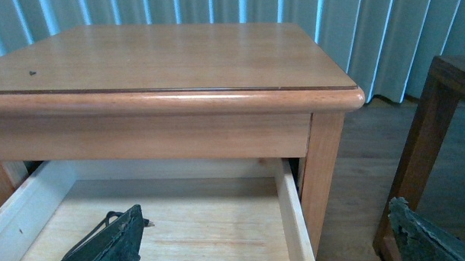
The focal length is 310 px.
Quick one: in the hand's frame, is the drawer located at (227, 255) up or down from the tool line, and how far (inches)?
down: 9.3 inches
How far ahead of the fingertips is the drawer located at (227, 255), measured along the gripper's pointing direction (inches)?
7.0 inches
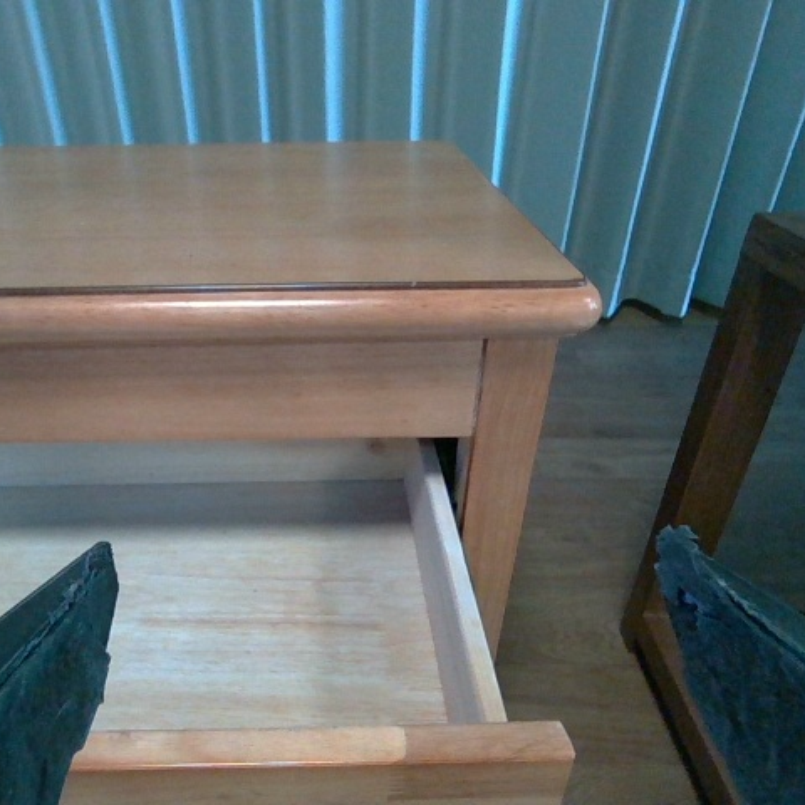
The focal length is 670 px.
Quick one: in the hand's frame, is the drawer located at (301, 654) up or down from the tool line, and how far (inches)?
down: 9.3 inches
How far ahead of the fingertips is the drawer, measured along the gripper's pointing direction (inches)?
7.0 inches
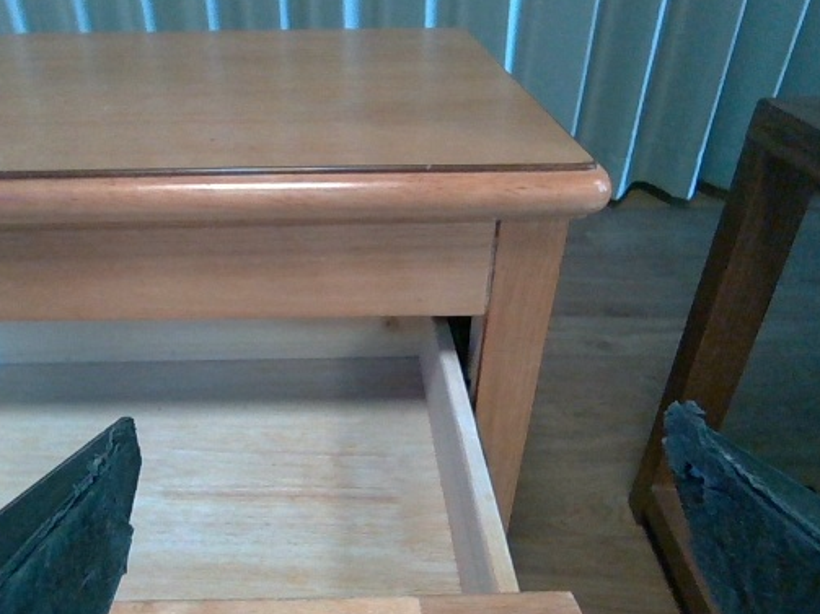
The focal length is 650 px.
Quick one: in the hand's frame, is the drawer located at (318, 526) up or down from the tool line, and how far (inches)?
down: 9.3 inches
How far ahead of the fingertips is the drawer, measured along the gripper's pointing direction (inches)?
7.0 inches
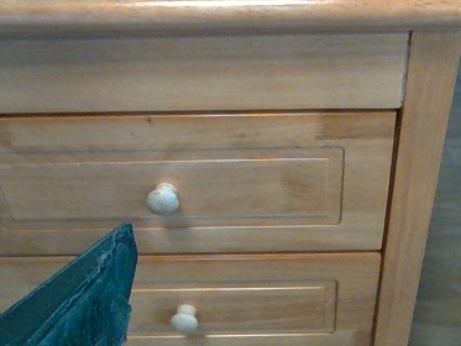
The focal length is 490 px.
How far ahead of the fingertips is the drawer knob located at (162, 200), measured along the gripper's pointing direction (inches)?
9.0 inches
